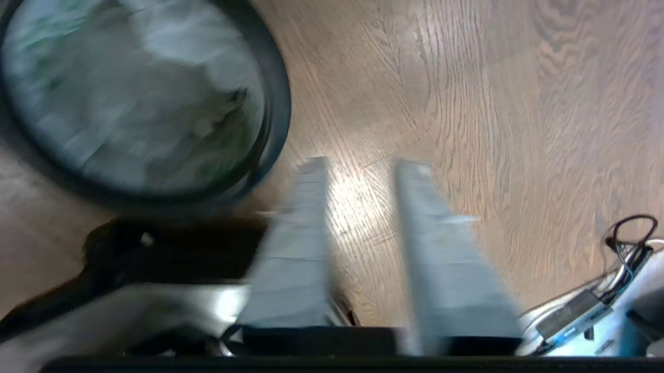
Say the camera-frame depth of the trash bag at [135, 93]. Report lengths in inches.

Approx. 11.3 in

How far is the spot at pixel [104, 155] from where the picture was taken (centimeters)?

Approx. 28.8 cm

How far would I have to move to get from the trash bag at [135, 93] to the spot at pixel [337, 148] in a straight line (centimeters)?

Approx. 41.6 cm

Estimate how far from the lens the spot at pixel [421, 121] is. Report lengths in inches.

Approx. 26.0 in

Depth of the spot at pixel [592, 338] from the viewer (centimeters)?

Approx. 114.9 cm

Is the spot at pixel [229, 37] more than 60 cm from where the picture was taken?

No

